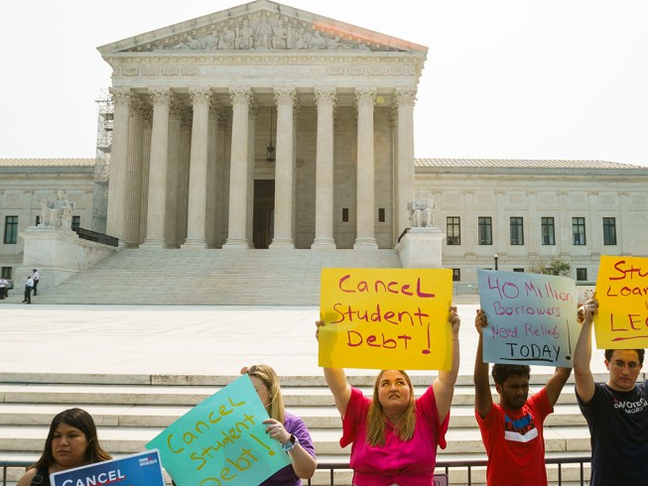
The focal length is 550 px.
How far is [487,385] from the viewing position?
362 cm

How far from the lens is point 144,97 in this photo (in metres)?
42.1

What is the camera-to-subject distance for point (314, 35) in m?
40.3

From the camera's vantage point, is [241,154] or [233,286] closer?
[233,286]

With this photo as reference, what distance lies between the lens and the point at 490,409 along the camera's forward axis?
3611mm

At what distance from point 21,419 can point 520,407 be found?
610cm

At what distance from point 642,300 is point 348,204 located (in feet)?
136

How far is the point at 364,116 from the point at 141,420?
3454 cm

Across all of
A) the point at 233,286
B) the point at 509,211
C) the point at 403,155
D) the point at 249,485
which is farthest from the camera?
the point at 509,211

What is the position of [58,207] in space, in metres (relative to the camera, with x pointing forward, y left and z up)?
(32.88, 15.17, 2.02)

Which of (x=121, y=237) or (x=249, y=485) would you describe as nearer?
(x=249, y=485)

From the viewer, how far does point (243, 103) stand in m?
39.8

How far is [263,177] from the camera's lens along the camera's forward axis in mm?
46843

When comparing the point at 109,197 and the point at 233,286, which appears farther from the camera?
the point at 109,197

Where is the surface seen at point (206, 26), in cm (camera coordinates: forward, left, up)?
(4080, 843, 1572)

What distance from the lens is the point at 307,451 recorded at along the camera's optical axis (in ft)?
11.5

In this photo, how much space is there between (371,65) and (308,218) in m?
13.3

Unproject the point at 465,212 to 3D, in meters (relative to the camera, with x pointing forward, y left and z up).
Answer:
(49.59, -12.95, 2.77)

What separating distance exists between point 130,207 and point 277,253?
39.6ft

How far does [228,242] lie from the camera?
125 ft

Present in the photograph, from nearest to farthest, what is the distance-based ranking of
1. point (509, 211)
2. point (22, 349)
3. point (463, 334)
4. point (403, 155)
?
point (22, 349)
point (463, 334)
point (403, 155)
point (509, 211)

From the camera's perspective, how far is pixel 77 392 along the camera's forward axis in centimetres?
751

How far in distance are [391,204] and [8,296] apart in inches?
1055
